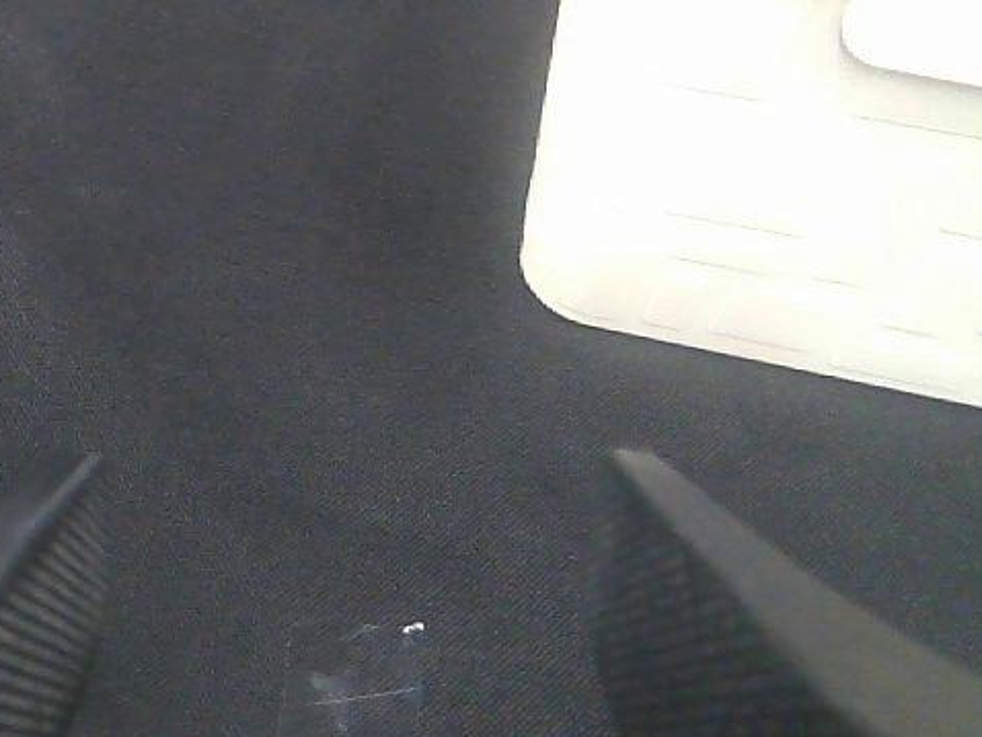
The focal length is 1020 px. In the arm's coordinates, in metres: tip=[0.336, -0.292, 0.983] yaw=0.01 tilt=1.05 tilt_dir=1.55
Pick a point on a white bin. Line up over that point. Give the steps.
White bin: pixel (759, 212)
Going straight down, the gripper lands: below the image
Offset right in the image ≈ 0.155 m
Offset up in the image ≈ 0.185 m
Image right, in the arm's axes = (cos(yaw), sin(yaw)) = (cos(0.01), sin(0.01)) = (1.000, 0.010)
Image up, in the arm's axes = (-sin(yaw), cos(yaw)) = (-0.010, 1.000)
Move = offset right × image right + offset up × image up = 0.155 × (1.000, 0.010) + 0.185 × (-0.010, 1.000) = (0.153, 0.187) m
New position = tip + move = (0.336, -0.292) + (0.153, 0.187) = (0.489, -0.105) m
Length of the move = √(0.153² + 0.187²) = 0.242 m
Lined up already (within 0.02 m)? 0.242 ≥ 0.02, so no
